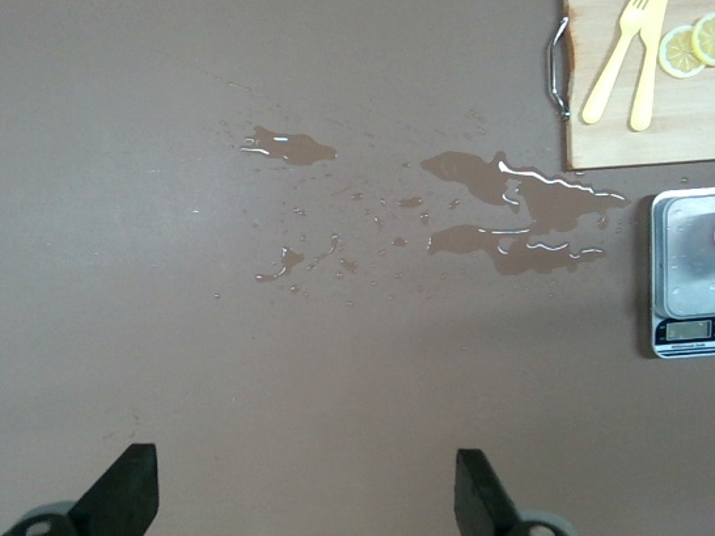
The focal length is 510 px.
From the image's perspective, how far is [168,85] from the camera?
59.8cm

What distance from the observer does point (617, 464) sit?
0.662 m

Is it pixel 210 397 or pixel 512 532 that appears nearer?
pixel 512 532

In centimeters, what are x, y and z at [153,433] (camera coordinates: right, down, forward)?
(-26.2, 21.2, 63.5)

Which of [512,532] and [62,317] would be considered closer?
[512,532]

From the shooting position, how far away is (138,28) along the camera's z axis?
59.1 cm

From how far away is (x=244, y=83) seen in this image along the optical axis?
1.976 ft

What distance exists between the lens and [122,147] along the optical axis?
1.977 ft

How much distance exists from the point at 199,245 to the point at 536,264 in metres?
0.416

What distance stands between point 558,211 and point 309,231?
0.305 metres

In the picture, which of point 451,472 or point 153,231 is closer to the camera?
point 153,231

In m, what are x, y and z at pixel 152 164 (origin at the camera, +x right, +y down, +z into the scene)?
(-0.247, -0.125, 0.606)

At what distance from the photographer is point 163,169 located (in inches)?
23.90

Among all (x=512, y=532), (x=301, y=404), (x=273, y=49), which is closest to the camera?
(x=512, y=532)

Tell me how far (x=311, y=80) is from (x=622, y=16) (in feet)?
1.196

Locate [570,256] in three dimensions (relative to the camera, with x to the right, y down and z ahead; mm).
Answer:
(263, -14, 637)

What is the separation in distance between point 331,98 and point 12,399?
1.808 feet

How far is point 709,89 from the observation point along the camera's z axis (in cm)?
61.0

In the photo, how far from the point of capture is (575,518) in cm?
66.5

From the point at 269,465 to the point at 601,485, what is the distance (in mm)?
436

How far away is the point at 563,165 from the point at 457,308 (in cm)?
21.5

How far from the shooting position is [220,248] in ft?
2.029

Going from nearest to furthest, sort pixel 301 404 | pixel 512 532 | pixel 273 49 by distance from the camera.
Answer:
pixel 512 532 < pixel 273 49 < pixel 301 404
